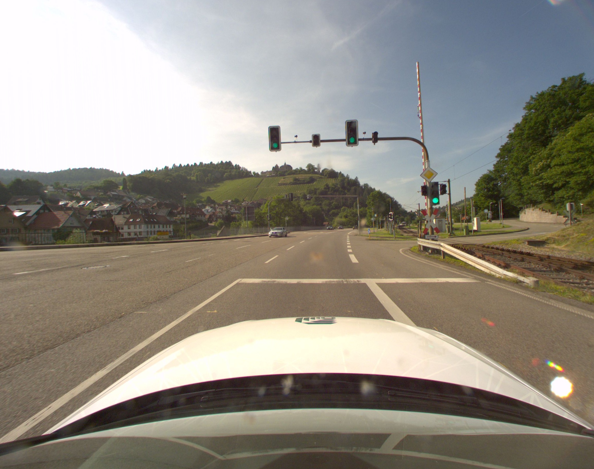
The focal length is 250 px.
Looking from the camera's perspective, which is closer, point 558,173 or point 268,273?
point 268,273

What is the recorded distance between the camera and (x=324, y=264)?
9.71m

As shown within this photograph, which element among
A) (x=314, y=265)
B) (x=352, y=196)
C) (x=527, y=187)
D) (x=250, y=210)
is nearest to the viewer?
(x=314, y=265)

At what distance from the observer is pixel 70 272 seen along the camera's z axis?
8.52 metres

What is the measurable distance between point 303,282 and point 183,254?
9192mm

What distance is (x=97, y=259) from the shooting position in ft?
38.4

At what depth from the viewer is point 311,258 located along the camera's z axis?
11.6 meters

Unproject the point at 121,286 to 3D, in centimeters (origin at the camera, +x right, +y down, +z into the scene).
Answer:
(-434, 126, 650)

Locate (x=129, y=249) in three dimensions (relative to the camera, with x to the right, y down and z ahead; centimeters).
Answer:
(-1063, 94, 1653)

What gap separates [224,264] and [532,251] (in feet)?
61.5

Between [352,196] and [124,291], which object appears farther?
[352,196]

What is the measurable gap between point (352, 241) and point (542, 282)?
57.8 ft

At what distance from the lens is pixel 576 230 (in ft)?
52.7

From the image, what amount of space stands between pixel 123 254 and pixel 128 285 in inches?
323

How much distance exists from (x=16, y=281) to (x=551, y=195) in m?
68.6

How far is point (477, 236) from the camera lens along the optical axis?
1082 inches

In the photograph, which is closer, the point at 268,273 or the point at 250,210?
the point at 268,273

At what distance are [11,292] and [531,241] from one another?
86.1 feet

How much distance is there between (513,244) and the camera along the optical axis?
58.5 ft

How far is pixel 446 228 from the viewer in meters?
40.3

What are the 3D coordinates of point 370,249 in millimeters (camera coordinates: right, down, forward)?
(4926, 956, 16295)

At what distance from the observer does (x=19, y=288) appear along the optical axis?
642 cm

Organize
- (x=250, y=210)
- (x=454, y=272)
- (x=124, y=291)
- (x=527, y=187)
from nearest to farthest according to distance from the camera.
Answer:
1. (x=124, y=291)
2. (x=454, y=272)
3. (x=250, y=210)
4. (x=527, y=187)
